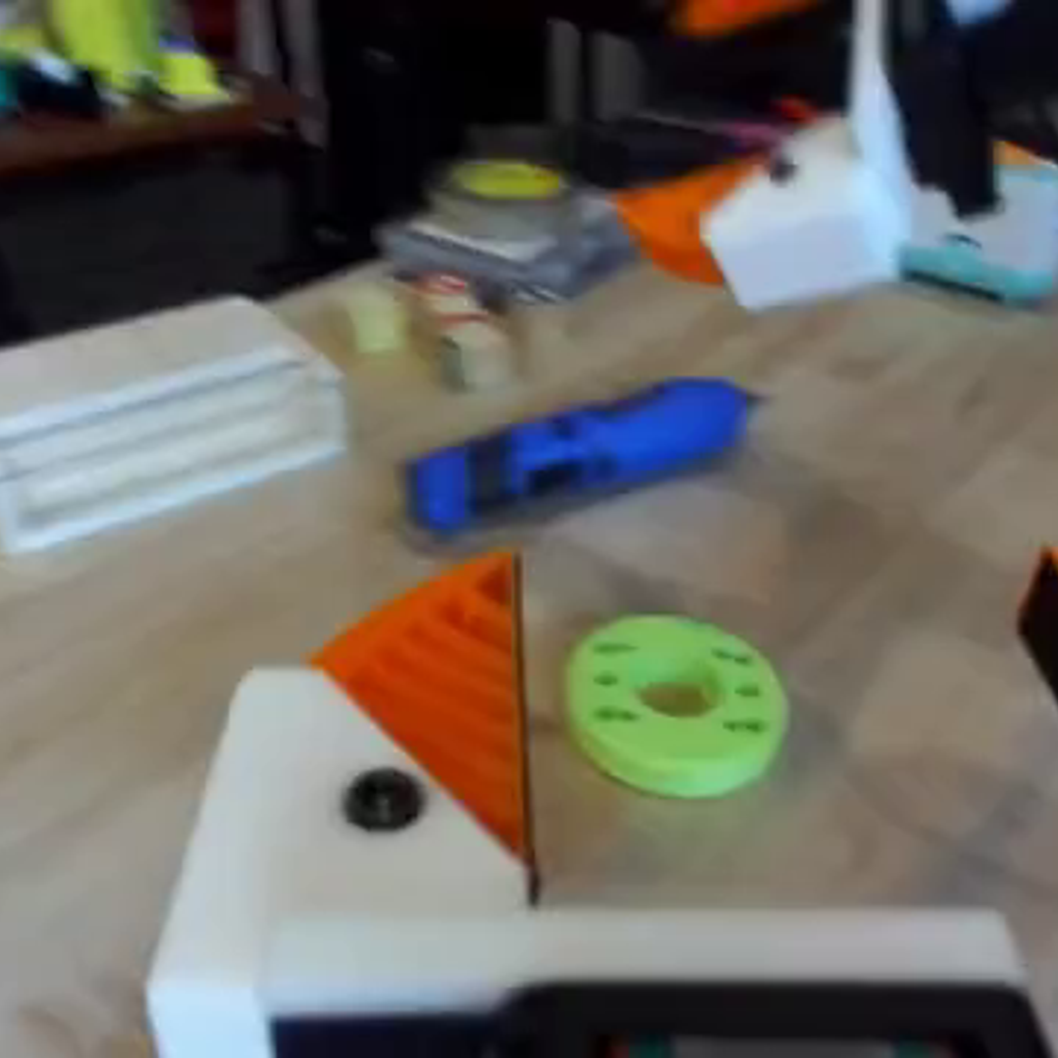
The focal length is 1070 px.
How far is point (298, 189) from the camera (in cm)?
287.8
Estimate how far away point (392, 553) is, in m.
0.528
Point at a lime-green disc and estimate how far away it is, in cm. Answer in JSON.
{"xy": [674, 692], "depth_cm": 45.3}
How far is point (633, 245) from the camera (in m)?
0.824
